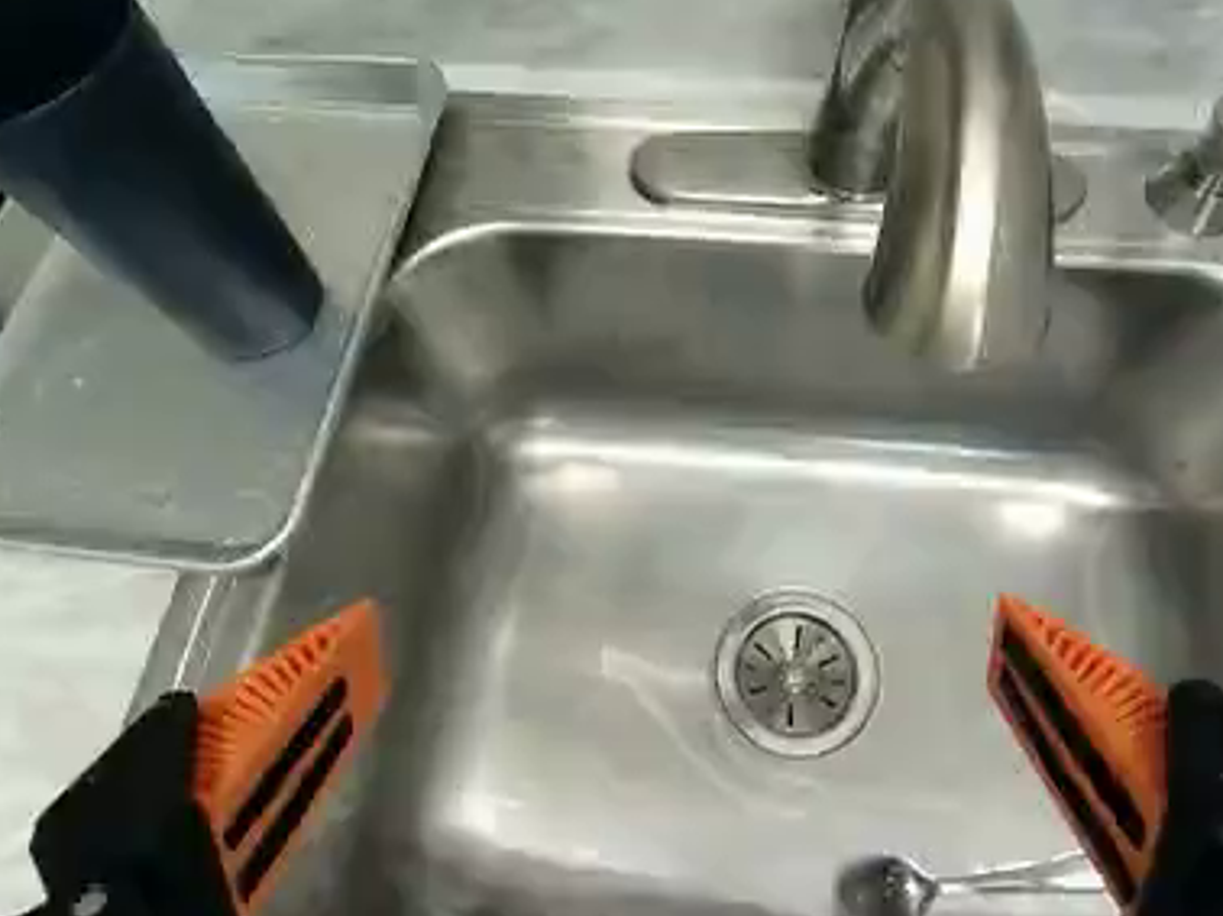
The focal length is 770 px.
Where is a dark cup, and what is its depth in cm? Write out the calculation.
Position in the image: (127, 160)
Opposite edges: (69, 241), (195, 89)
Apparent size = √((195 − 69)² + (241 − 89)²) = 197 px
Real size ≈ 8.1 cm
Depth = focal length × real size / apparent size = 770 × 8.1 / 197 = 31.7 cm
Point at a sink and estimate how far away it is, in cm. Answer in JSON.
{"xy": [558, 700], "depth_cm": 54.1}
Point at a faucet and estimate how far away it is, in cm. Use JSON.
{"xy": [962, 153], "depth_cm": 20.3}
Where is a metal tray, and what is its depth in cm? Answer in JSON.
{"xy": [69, 438], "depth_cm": 40.0}
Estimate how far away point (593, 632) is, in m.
0.56
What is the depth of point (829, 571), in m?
0.58
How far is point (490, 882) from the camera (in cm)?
48.6
